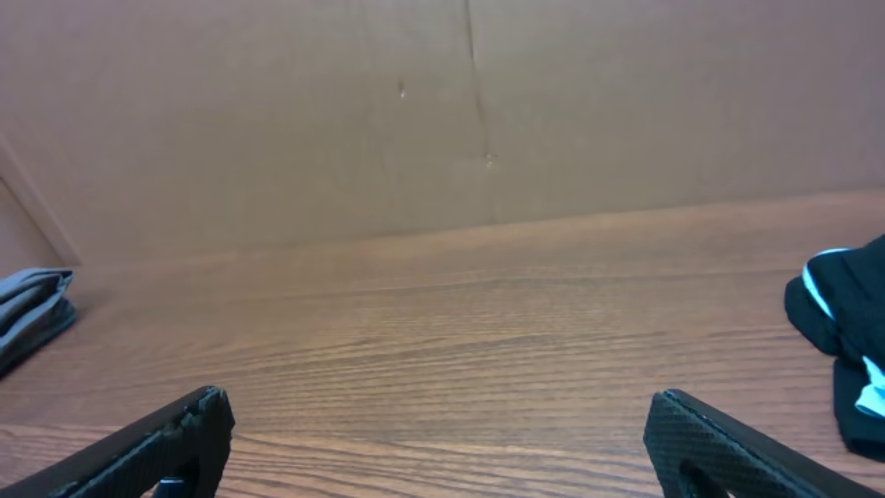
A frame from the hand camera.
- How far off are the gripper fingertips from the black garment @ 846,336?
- 354 mm
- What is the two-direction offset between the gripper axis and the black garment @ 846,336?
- right: 281 mm, then down: 112 mm
